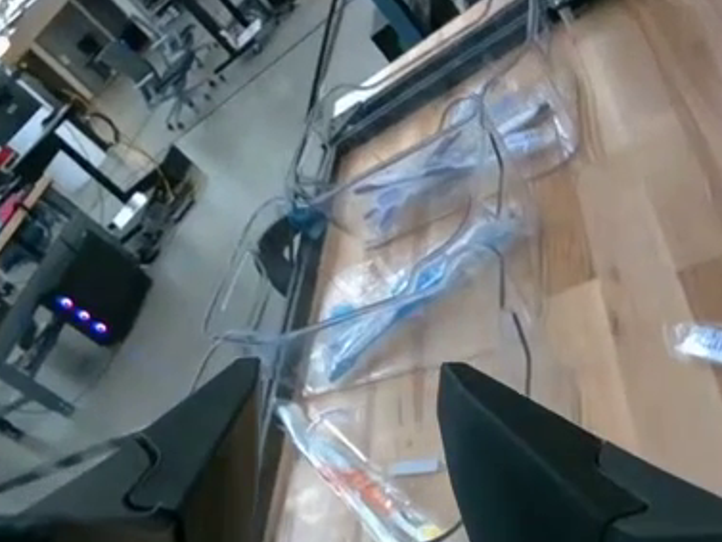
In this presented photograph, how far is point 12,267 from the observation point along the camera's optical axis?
3.441m

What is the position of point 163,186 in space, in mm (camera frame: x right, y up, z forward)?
(-1442, 614, 4423)

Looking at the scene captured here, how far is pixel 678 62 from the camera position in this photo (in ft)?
1.665

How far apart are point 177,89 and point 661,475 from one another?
621.4 centimetres

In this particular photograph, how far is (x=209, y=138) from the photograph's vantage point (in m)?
4.904

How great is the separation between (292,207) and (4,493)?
11.139ft

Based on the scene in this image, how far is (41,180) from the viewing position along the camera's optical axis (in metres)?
3.779

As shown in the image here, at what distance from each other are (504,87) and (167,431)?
64.4 cm

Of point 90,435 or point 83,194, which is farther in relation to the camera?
point 83,194

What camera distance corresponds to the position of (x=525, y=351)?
42.0 centimetres

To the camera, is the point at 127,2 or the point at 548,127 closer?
the point at 548,127

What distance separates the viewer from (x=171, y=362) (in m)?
2.929

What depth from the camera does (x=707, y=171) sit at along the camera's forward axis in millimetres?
417

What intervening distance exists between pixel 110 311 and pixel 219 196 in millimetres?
1033

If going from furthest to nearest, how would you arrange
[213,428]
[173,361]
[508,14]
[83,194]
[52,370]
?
[83,194] > [52,370] > [173,361] > [508,14] > [213,428]

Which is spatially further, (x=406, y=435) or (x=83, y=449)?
(x=83, y=449)

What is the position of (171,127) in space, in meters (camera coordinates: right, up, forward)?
(-1.726, 1.302, 5.517)

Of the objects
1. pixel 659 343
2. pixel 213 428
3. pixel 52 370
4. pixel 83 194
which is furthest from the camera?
pixel 83 194

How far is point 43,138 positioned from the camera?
407.9 cm

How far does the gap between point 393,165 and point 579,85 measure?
0.184 meters

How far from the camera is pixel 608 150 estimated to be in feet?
1.620

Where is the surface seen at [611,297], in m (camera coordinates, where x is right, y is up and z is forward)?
(0.156, -0.017, 0.403)

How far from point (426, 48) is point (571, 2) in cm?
22.7
